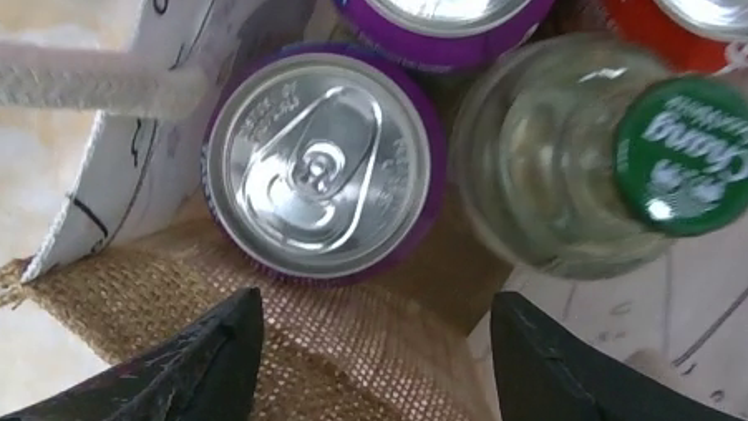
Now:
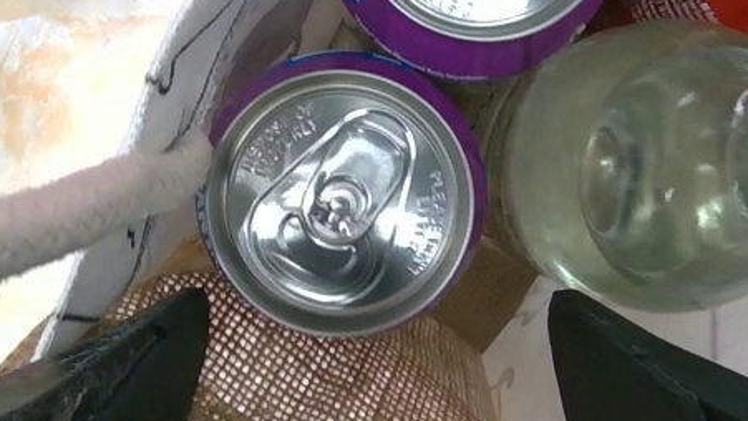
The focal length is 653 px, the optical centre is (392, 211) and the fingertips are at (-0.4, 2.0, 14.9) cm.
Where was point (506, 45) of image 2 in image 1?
[467, 40]
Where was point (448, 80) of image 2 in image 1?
[419, 70]
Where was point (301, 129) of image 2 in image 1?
[287, 103]
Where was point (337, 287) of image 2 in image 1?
[316, 237]
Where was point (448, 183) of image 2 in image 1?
[409, 151]
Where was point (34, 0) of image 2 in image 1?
[68, 10]
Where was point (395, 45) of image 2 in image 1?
[375, 39]
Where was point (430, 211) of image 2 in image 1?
[394, 172]
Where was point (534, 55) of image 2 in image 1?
[491, 49]
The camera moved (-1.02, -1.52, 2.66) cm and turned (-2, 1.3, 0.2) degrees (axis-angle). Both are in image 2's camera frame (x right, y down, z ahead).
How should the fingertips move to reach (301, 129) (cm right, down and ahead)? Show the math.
Same point in image 1: (287, 103)
Lens distortion: small
With the camera's turn undone = (287, 103) rotated by (2, -1.3, -0.2) degrees = (271, 79)
Parallax in y = 79 - 129 = -50 px
Pixels from centre = 79 - 211 = -132 px
Depth = (focal length · move down - pixels from centre · move ahead) / parallax = (653 · (-1.52) - (-132) · 2.66) / (-50) = (-992.56 - (-351.12)) / (-50) = -641.44 / (-50) = 12.8 cm
Right of the camera = (x - centre x) · depth / focal length = (301 - 392) · 12.8 / 653 = -1.8 cm
Down from the camera = (y - centre y) · depth / focal length = (129 - 211) · 12.8 / 653 = -1.6 cm
Offset = (right, down, depth) - fingertips = (-1.8, -1.6, 12.8) - (-0.4, 2.0, 14.9) = (-1.4, -3.6, -2.1) cm
Between the fingers? no
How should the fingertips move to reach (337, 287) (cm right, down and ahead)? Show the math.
Same point in image 1: (316, 237)
Lens distortion: small
With the camera's turn undone = (316, 237) rotated by (2, -1.3, -0.2) degrees = (301, 215)
Parallax in y = 215 - 287 = -72 px
Pixels from centre = 215 - 211 = 4 px
Depth = (focal length · move down - pixels from centre · move ahead) / parallax = (653 · (-1.52) - 4 · 2.66) / (-72) = (-992.56 - 10.64) / (-72) = -1003.2 / (-72) = 13.9 cm
Right of the camera = (x - centre x) · depth / focal length = (337 - 392) · 13.9 / 653 = -1.2 cm
Down from the camera = (y - centre y) · depth / focal length = (287 - 211) · 13.9 / 653 = 1.6 cm
Offset = (right, down, depth) - fingertips = (-1.2, 1.6, 13.9) - (-0.4, 2.0, 14.9) = (-0.8, -0.4, -1.0) cm
Between the fingers? maybe
